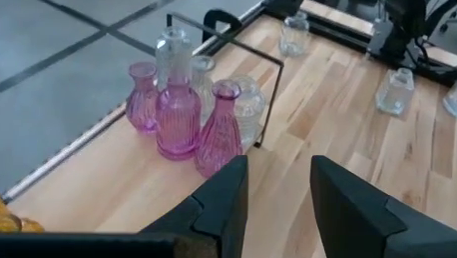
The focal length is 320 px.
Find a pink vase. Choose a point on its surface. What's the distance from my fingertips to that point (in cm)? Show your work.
Where the fingertips would meet: pixel (284, 170), depth ≈ 11.0 cm
Pink vase: pixel (220, 139), depth ≈ 42.4 cm
Ahead = object depth - fingertip depth = 42.4 - 11.0 = 31.4 cm
Right of the fingertips ≈ -5.5 cm
Down from the fingertips ≈ 1.4 cm
Distance = √(ahead² + right² + down²) = √(31.4² + (-5.5)² + 1.4²) = 31.9 cm
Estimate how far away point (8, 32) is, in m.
2.049
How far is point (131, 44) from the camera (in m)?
2.151
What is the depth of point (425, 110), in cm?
71.8
